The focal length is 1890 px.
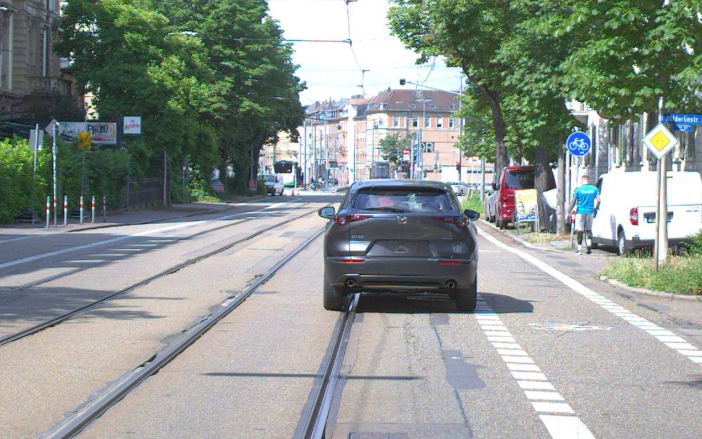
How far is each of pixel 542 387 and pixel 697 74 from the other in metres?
16.6

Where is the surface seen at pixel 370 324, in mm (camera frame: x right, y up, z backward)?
(203, -1107, -20019)

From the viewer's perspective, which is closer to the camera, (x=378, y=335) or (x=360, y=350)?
(x=360, y=350)

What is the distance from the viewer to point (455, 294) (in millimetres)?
21371

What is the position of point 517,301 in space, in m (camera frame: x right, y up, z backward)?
(2.18, -1.06, -24.81)

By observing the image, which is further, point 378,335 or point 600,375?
point 378,335

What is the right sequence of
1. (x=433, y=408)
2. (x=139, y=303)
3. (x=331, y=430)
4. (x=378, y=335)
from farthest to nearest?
(x=139, y=303), (x=378, y=335), (x=433, y=408), (x=331, y=430)

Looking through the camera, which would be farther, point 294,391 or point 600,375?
point 600,375

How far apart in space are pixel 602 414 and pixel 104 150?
5680 cm

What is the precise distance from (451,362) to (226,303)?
7410 mm

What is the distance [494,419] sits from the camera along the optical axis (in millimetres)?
12292

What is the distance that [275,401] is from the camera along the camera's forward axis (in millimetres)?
13108

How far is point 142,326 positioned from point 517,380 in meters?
5.59

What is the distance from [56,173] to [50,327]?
4030 centimetres

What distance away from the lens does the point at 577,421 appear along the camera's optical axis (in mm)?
12312

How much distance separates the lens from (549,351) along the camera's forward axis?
17574mm

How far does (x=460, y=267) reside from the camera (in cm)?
2092

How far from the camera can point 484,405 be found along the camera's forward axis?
13046mm

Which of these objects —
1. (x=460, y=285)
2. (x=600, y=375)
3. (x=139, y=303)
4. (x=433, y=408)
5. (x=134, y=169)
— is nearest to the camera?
(x=433, y=408)

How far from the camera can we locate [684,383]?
15184 millimetres

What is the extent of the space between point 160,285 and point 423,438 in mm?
15563

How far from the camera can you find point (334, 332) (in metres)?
19.1

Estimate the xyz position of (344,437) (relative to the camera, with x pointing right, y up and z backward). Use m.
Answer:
(-0.04, -1.32, -11.61)
